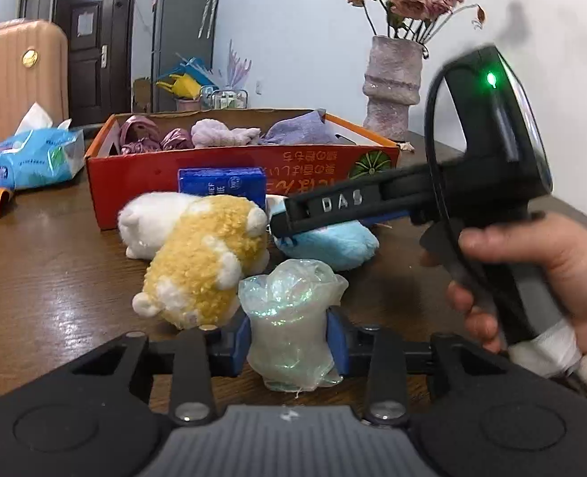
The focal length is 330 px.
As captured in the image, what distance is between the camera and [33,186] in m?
0.327

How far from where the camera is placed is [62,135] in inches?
13.60

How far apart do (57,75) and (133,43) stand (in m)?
4.280

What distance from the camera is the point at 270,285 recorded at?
0.492ft

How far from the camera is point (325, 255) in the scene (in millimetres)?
239

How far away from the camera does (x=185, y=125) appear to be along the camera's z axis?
459mm

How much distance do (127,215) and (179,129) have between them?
0.256 meters

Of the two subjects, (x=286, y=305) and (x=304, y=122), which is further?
(x=304, y=122)

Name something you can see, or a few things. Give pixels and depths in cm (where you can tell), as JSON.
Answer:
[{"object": "yellow-and-white plush", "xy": [203, 260], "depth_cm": 17.3}, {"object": "blue plush", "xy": [333, 241], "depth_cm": 23.9}, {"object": "clear iridescent plastic bag", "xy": [291, 327]}]

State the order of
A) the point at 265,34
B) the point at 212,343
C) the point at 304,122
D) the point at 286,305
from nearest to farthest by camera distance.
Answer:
the point at 212,343 < the point at 286,305 < the point at 304,122 < the point at 265,34

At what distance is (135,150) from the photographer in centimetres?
38.2

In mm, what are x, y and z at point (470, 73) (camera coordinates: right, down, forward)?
(73, -68, 112)

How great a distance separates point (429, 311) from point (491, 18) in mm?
780

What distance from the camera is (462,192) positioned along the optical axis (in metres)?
0.131

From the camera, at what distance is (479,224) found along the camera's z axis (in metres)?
0.144

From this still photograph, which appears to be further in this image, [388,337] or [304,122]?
[304,122]

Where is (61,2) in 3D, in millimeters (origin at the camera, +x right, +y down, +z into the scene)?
(-3034, -3068, 2720)

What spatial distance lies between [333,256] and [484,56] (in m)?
0.167
